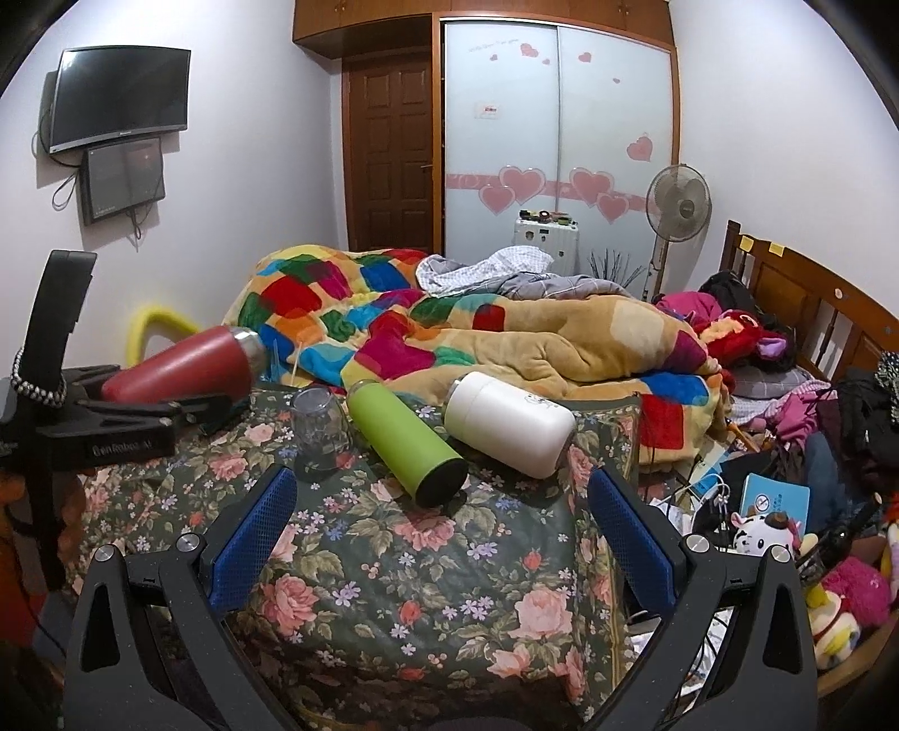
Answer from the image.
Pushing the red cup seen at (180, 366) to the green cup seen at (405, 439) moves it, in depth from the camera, farther
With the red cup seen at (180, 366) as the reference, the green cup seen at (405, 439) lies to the right in the picture.
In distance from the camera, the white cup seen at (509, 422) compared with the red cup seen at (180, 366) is farther.
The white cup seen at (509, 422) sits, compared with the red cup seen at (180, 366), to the right in the photo.
